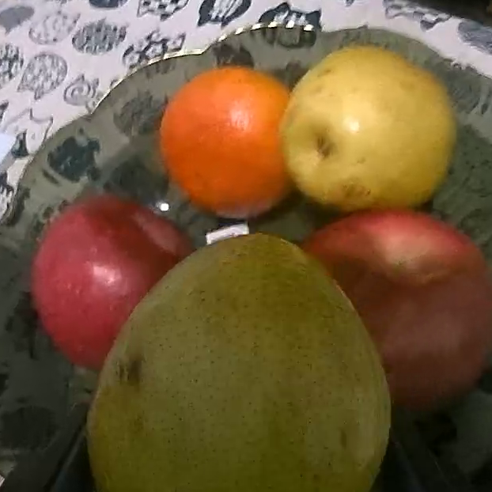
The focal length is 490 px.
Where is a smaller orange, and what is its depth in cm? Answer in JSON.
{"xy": [217, 130], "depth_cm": 18.0}
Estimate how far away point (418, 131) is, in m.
0.145
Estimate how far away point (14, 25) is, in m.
0.322
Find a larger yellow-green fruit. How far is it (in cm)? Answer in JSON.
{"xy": [240, 412], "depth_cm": 8.0}
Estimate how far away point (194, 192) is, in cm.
20.2
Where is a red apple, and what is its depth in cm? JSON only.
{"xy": [415, 280], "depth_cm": 13.1}
